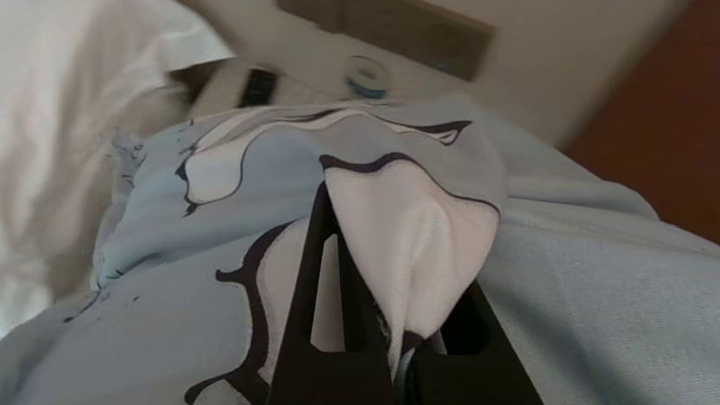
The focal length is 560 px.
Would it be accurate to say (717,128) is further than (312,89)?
No

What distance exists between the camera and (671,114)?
1.786ft

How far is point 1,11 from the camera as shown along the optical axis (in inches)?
25.66

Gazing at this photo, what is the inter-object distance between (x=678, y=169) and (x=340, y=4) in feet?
1.39

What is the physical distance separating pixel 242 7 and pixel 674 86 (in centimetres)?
53.8

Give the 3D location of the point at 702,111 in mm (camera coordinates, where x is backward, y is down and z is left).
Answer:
(-523, -83, -313)

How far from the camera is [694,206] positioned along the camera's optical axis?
63.2cm

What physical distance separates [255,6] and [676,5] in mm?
500

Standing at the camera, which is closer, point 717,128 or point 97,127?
point 717,128

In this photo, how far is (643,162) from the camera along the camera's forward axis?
24.33 inches

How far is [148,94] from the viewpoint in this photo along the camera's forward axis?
781mm

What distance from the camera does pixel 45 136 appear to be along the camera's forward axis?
24.66 inches

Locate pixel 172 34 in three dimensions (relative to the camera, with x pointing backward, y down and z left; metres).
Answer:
(-0.773, -0.236, 0.266)

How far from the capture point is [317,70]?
830mm

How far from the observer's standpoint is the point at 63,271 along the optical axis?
691mm

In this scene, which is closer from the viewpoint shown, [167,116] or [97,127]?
[97,127]

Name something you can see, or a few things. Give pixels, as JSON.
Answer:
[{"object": "penguin pillow", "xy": [193, 258]}]

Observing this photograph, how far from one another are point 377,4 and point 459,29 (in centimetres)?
10.1
